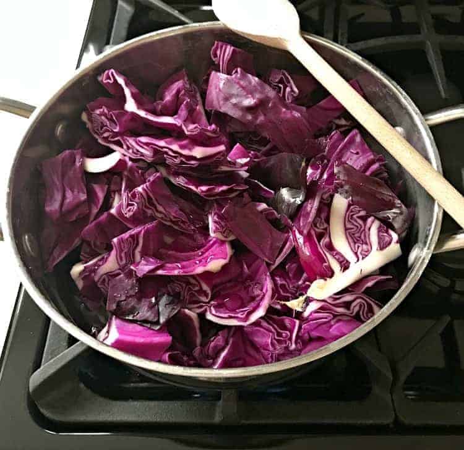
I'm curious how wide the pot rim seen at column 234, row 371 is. Approximately 28.3cm
